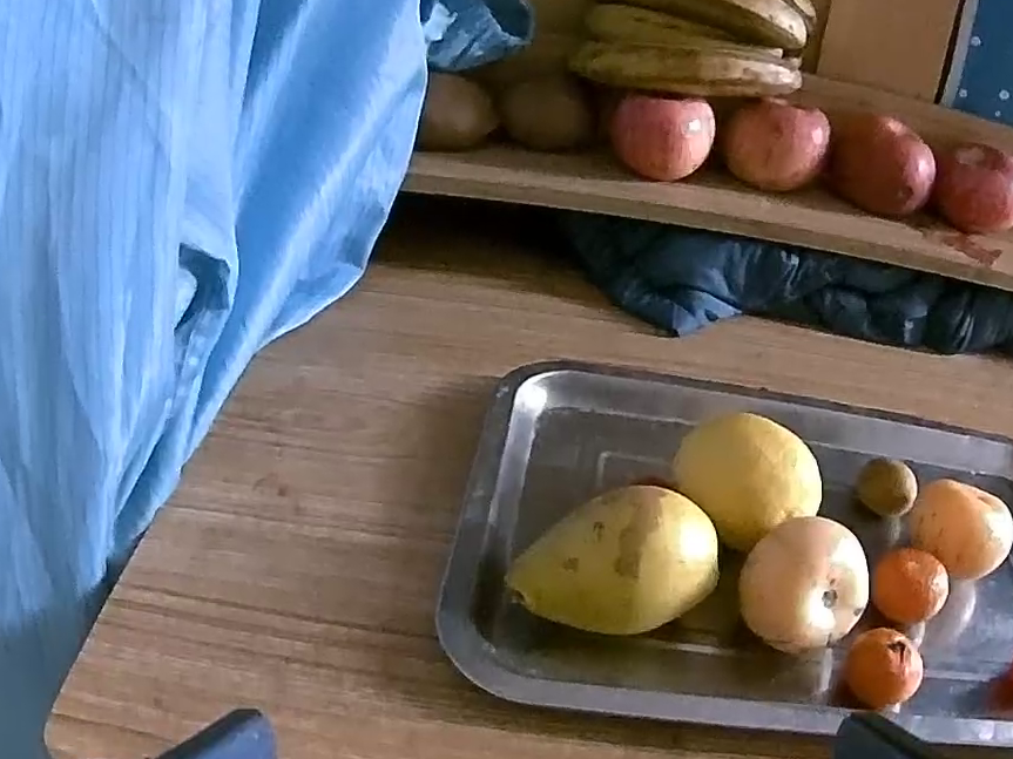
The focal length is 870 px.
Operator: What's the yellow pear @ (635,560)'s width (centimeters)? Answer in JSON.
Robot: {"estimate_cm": 4.9}
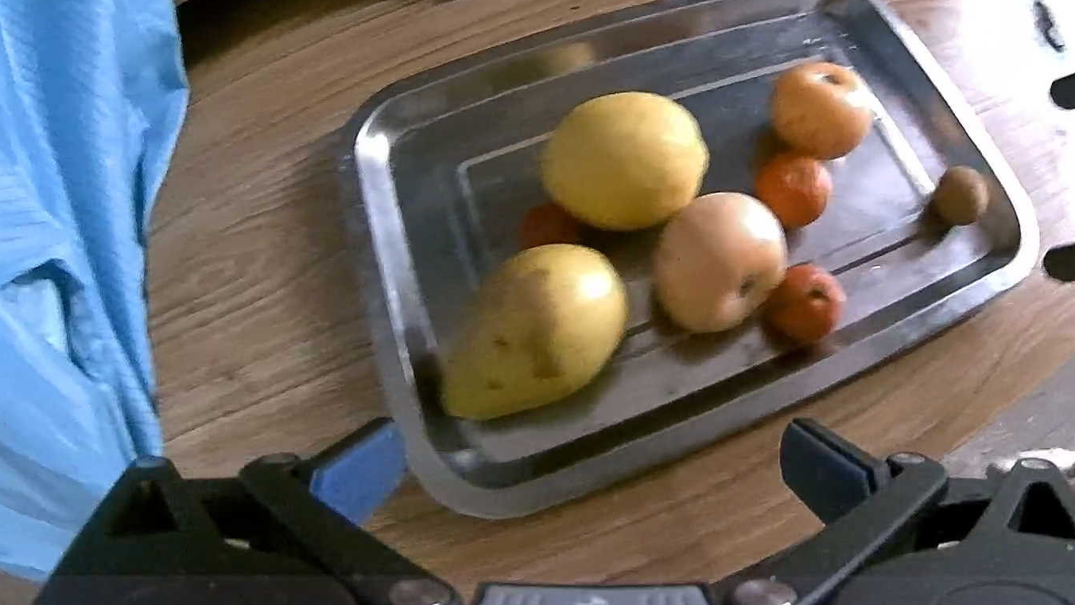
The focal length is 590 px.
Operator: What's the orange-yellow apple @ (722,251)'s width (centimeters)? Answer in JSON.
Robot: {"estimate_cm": 5.3}
